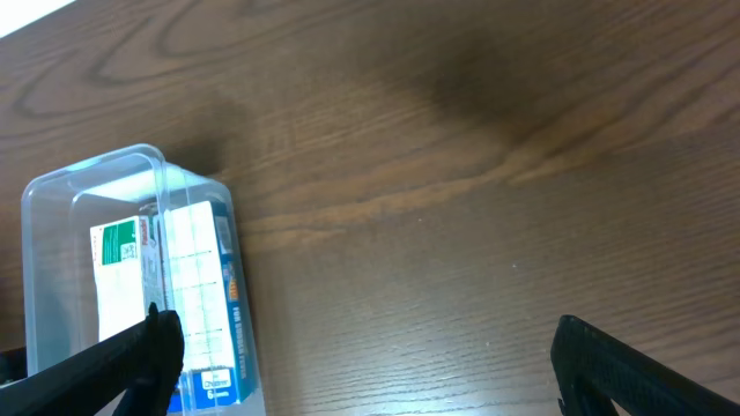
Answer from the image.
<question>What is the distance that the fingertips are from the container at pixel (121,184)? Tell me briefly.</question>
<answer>Estimated at 277mm.</answer>
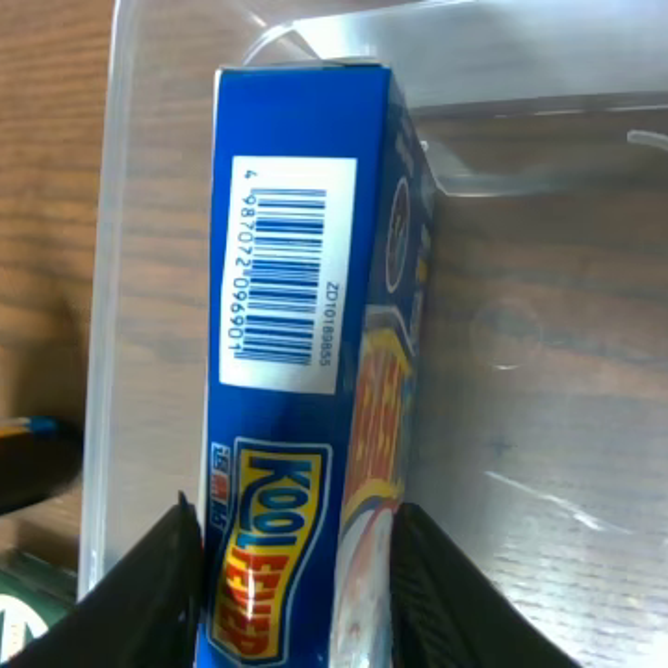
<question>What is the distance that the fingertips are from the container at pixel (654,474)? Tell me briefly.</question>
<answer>Estimated at 117mm.</answer>
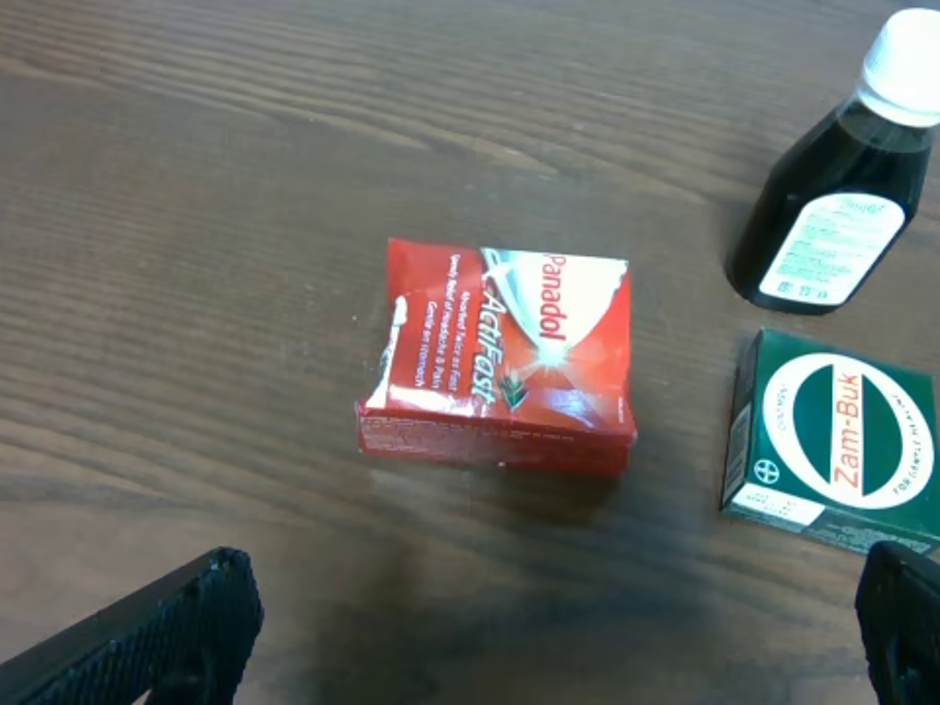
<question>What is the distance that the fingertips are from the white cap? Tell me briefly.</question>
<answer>Estimated at 182mm.</answer>
